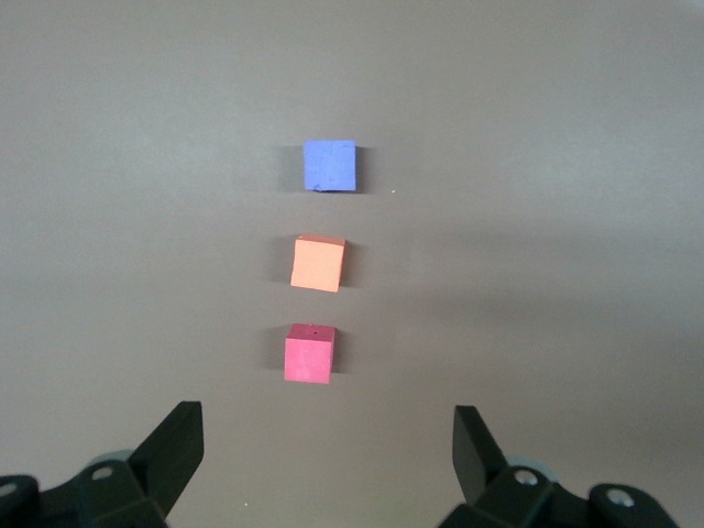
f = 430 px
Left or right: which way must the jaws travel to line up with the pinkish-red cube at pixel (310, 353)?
left
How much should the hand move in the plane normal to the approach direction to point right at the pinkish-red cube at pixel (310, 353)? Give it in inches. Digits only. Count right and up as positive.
[-1.9, -3.2]
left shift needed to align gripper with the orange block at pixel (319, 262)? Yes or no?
Yes.
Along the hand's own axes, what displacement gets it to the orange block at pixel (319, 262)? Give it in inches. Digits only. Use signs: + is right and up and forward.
[-1.4, 1.5, 14.6]
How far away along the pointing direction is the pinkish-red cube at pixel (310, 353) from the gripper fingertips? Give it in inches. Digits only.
15.2
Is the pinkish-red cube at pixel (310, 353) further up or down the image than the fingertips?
Up.
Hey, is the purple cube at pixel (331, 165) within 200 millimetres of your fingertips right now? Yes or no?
No.
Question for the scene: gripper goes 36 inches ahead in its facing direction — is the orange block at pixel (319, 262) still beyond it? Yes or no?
No.
